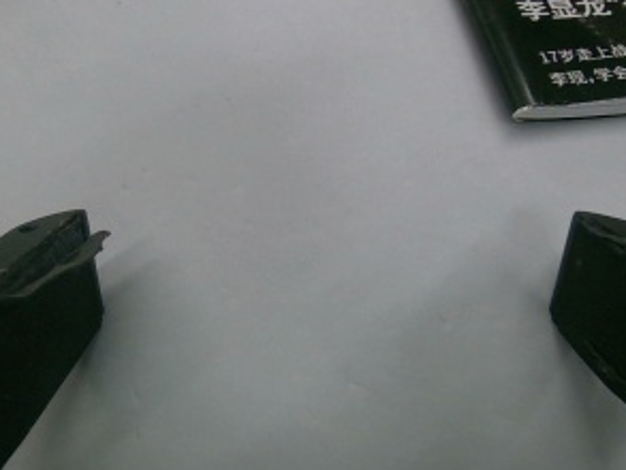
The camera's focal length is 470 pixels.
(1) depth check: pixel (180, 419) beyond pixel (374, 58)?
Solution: No.
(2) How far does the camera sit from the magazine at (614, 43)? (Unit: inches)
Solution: Roughly 4.9 inches.
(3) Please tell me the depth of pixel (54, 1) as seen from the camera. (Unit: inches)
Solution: Around 5.0 inches.
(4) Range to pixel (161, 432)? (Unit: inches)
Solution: 3.4 inches.
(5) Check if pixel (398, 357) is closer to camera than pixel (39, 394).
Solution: No.
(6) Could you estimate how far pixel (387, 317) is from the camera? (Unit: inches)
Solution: About 3.8 inches from the camera.
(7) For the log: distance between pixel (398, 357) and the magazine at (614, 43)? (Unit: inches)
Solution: approx 4.0 inches
